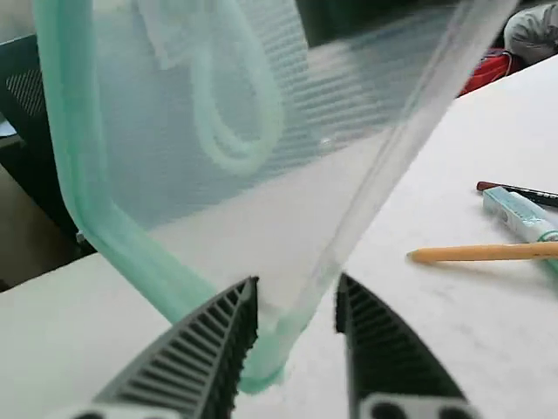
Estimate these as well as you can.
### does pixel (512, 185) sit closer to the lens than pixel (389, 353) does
Nope

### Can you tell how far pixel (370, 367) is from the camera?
About 0.088 m

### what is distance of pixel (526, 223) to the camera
About 0.270 m

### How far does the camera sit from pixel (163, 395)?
About 0.082 m

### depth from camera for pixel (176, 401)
About 0.081 m

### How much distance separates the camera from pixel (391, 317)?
About 0.104 m

